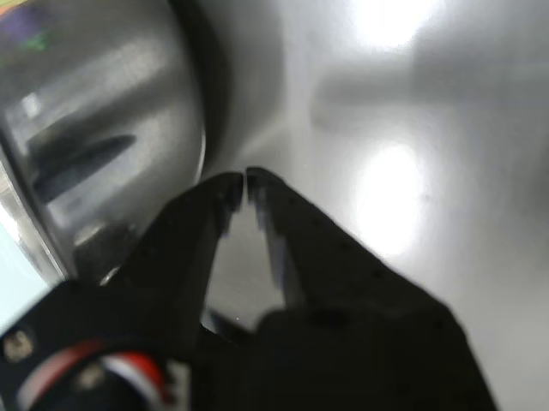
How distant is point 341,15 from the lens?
112 mm

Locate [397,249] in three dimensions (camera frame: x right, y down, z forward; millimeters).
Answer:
(60, 19, 159)

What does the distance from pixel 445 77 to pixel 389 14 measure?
2.8cm

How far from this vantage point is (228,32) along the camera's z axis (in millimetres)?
142

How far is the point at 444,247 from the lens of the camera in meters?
0.14

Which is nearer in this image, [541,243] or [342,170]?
[541,243]

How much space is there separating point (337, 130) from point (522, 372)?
0.17 metres

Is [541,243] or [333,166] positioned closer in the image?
[541,243]

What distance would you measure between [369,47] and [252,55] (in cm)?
5.1

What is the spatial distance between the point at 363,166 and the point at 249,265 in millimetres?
117

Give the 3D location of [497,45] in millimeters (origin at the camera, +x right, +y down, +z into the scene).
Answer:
(72, -51, 85)

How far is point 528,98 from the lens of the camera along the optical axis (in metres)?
0.09

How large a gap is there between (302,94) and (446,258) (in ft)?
0.30

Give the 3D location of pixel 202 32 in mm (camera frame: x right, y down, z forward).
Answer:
(-29, -79, 149)

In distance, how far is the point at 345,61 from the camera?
0.12 m

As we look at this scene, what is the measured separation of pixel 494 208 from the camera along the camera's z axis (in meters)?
0.12

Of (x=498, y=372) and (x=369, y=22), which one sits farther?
(x=498, y=372)

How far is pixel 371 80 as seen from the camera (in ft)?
0.40

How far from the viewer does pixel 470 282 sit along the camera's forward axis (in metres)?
0.14

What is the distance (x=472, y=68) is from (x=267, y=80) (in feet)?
0.27

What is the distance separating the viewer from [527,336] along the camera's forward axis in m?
0.14
